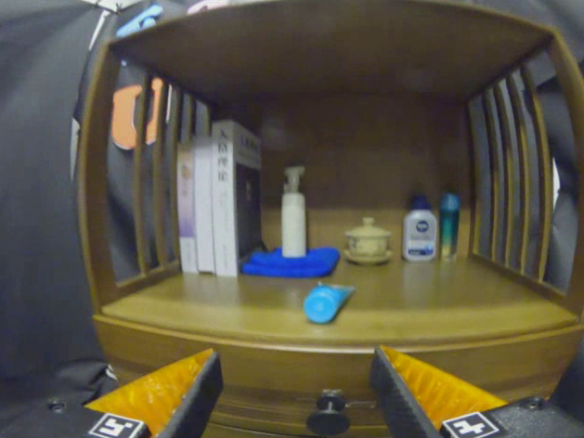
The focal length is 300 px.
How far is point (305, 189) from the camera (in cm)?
56.1
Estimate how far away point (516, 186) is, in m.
0.36
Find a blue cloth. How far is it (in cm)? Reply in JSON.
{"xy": [268, 264], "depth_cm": 45.1}
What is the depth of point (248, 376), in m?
0.25
